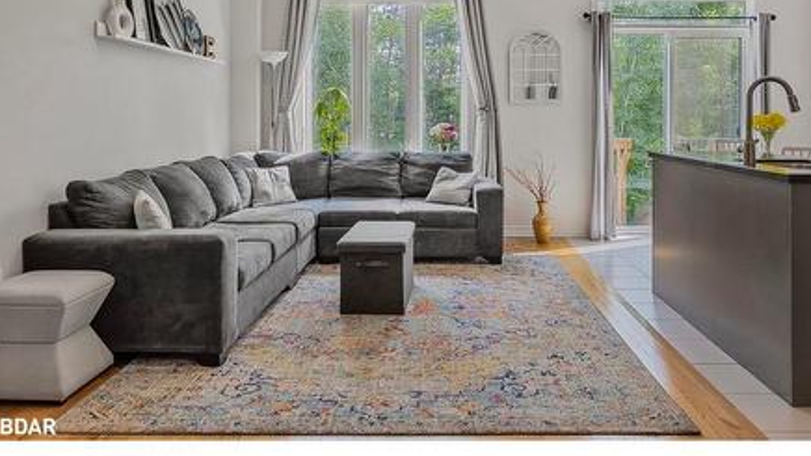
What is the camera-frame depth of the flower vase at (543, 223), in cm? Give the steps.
Edge pixels: (538, 201), (543, 245)
Physical span parallel to the image plane: about 40.4 cm
Span in pixels = sqrt((543 - 538)^2 + (245 - 201)^2) = 44 px
Focal length: about 710 px
Depth = focal length * physical span / span in pixels = 710 * 40.4 / 44 = 651.9 cm
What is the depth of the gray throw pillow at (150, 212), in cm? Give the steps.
Edge pixels: (141, 189), (141, 230)
Physical span parallel to the image plane: about 19.8 cm
Span in pixels = 230 - 189 = 41 px
Depth = focal length * physical span / span in pixels = 710 * 19.8 / 41 = 342.9 cm
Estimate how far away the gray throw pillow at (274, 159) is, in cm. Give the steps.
Edge pixels: (254, 155), (289, 155)
Physical span parallel to the image plane: about 31.0 cm
Span in pixels = 289 - 254 = 35 px
Depth = focal length * physical span / span in pixels = 710 * 31.0 / 35 = 628.9 cm
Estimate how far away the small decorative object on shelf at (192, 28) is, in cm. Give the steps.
Edge pixels: (189, 9), (197, 54)
Physical span parallel to the image plane: about 34.5 cm
Span in pixels = sqrt((197 - 189)^2 + (54 - 9)^2) = 46 px
Depth = focal length * physical span / span in pixels = 710 * 34.5 / 46 = 532.5 cm
